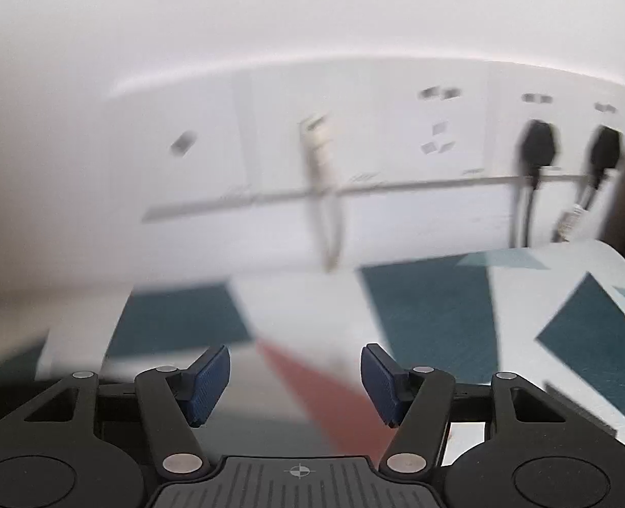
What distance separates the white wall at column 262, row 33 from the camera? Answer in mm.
212

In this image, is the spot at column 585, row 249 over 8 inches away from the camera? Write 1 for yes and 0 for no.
1

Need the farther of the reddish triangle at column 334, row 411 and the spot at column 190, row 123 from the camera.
spot at column 190, row 123

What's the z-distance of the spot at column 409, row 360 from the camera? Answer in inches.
8.8

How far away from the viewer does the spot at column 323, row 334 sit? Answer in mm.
248

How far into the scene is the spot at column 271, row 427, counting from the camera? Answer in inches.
7.6

